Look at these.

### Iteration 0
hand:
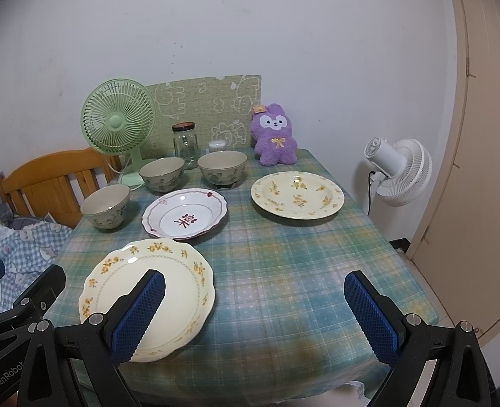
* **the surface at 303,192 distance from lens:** 20 in.
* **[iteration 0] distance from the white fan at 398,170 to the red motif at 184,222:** 29 in.
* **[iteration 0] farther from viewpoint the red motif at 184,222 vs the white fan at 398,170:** The white fan.

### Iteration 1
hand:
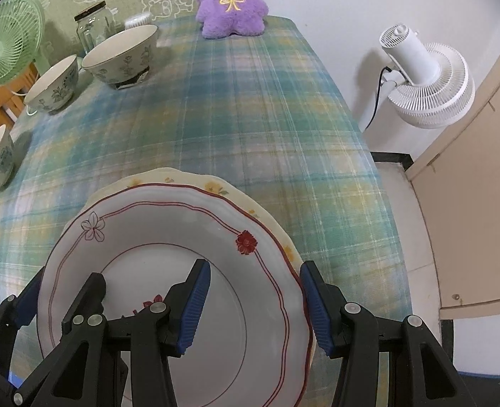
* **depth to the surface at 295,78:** 11 in.
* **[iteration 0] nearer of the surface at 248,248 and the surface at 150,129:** The surface at 248,248.
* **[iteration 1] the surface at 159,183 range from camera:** 5 in.
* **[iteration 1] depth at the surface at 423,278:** 32 in.
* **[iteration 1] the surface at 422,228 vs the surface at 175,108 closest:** The surface at 175,108.
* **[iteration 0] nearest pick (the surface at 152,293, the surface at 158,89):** The surface at 152,293.
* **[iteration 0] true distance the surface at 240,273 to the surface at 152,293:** 10 in.
